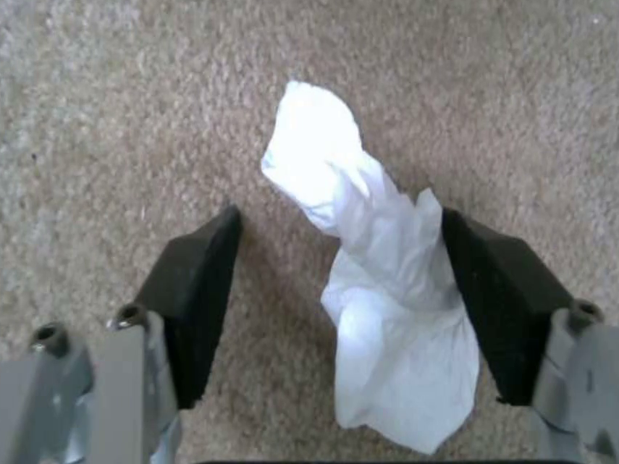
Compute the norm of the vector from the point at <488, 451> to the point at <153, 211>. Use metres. 0.164 metres.
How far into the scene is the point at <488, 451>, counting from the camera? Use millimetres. 158 millimetres.
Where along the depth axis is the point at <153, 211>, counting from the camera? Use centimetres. 13.7 centimetres.
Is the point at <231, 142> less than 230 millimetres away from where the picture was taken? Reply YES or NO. YES.
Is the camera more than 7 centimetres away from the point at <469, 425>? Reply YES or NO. YES.
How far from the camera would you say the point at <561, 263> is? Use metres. 0.163 metres.
